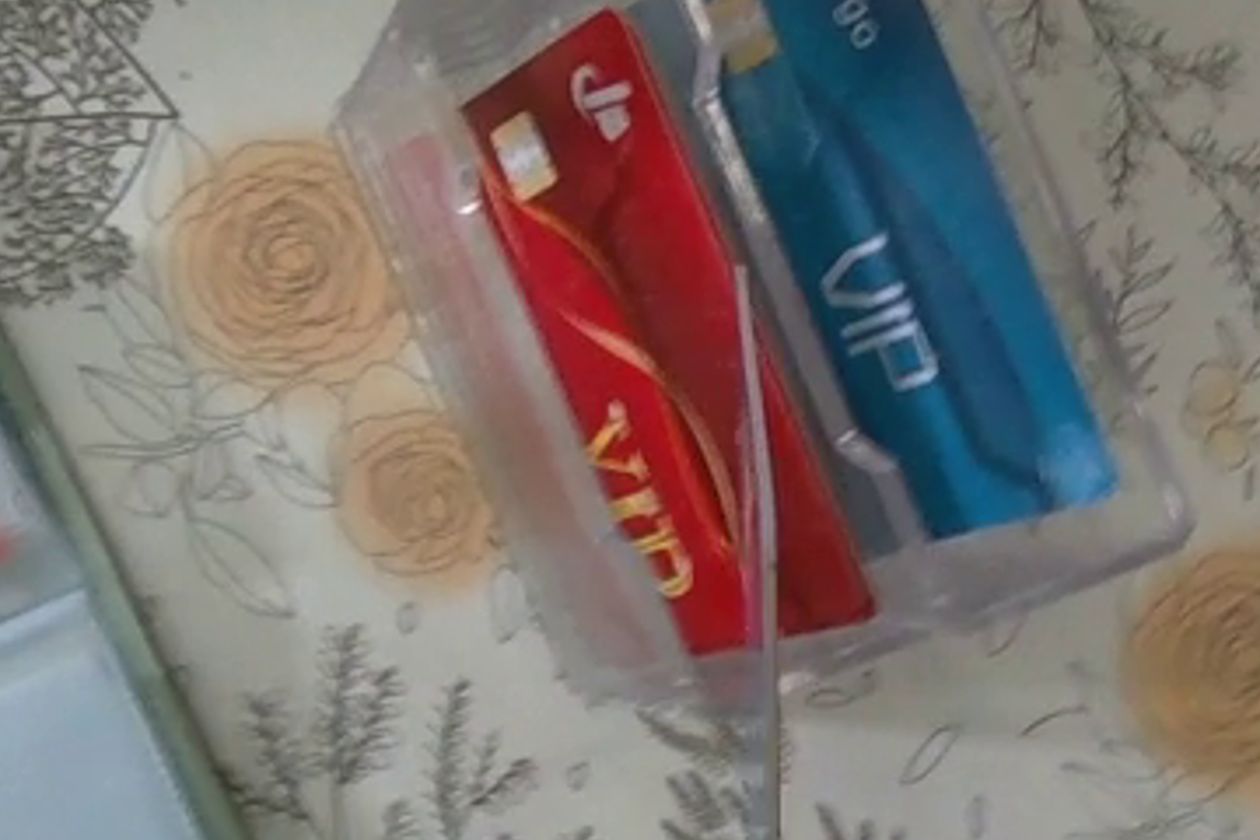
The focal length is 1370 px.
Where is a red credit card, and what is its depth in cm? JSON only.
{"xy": [603, 218], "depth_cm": 18.7}
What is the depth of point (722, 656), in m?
0.200
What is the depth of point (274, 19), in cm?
21.6
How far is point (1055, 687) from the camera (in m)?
0.232
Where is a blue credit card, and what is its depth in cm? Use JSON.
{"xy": [855, 124], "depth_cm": 17.4}
